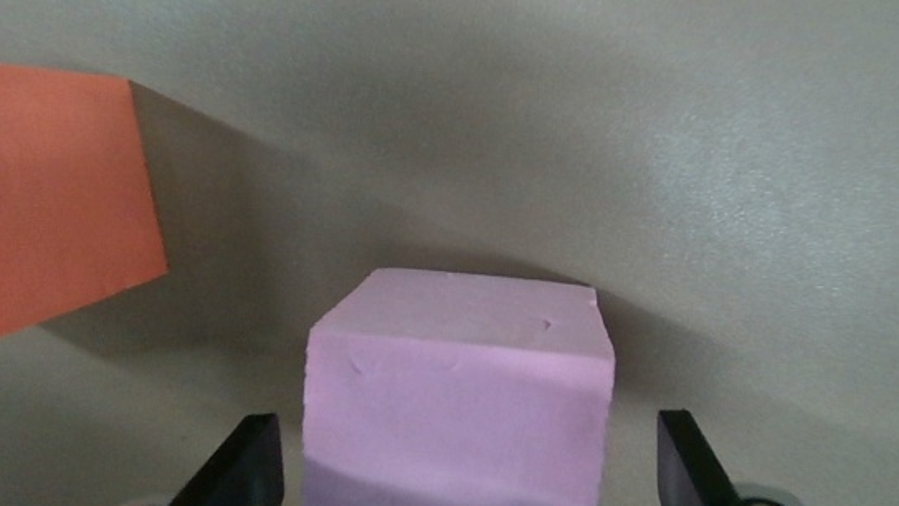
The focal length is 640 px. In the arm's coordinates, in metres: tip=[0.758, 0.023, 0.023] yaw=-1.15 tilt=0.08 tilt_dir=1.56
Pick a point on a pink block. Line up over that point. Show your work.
Pink block: at (460, 391)
Spot straight below the gripper: (470, 420)
Error right in the image ≈ 0.002 m
Error up in the image ≈ 0.022 m
Image right, in the arm's axes = (cos(yaw), sin(yaw)) = (cos(-1.15), sin(-1.15)) = (0.408, -0.913)
Image up, in the arm's axes = (-sin(yaw), cos(yaw)) = (0.913, 0.408)
Move = error right × image right + error up × image up = 0.002 × (0.408, -0.913) + 0.022 × (0.913, 0.408) = (0.021, 0.007) m
New position = tip + move = (0.758, 0.023) + (0.021, 0.007) = (0.779, 0.030) m
Length of the move = √(0.021² + 0.007²) = 0.022 m
Lined up before the move (within 0.02 m)? 0.022 ≥ 0.02, so no
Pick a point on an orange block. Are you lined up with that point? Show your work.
Orange block: at (70, 230)
Spot straight below the gripper: (470, 420)
Error right in the image ≈ -0.100 m
Error up in the image ≈ 0.050 m
Image right, in the arm's axes = (cos(yaw), sin(yaw)) = (cos(-1.15), sin(-1.15)) = (0.408, -0.913)
Image up, in the arm's axes = (-sin(yaw), cos(yaw)) = (0.913, 0.408)
Move = error right × image right + error up × image up = -0.100 × (0.408, -0.913) + 0.050 × (0.913, 0.408) = (0.005, 0.112) m
New position = tip + move = (0.758, 0.023) + (0.005, 0.112) = (0.763, 0.135) m
Length of the move = √(0.005² + 0.112²) = 0.112 m
Lined up (within 0.02 m)? 0.112 ≥ 0.02, so no
